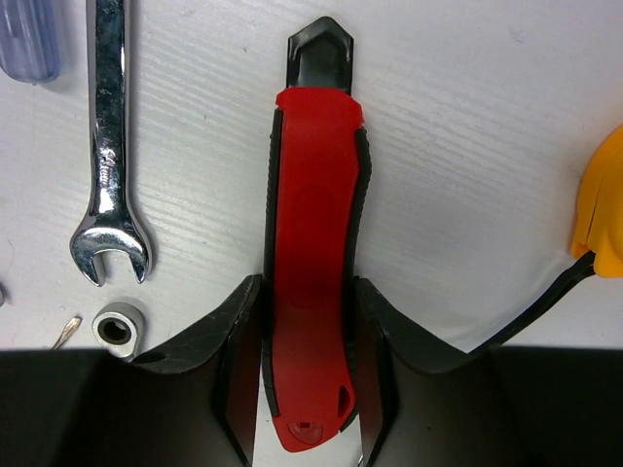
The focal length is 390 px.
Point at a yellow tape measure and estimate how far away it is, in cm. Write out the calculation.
Location: (602, 195)
Edge pixels: (596, 150), (596, 273)
Apparent span = 273 - 150 = 123 px
Physical span ≈ 4.2 cm
Distance from the camera = focal length · physical span / apparent span = 390 · 4.2 / 123 = 13.3 cm
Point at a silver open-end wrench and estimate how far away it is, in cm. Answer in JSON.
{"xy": [108, 146], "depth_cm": 12.7}
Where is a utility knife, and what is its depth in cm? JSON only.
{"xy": [311, 244], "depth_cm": 12.5}
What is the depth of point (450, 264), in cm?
14.5
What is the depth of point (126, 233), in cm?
13.8
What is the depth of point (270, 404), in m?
0.148
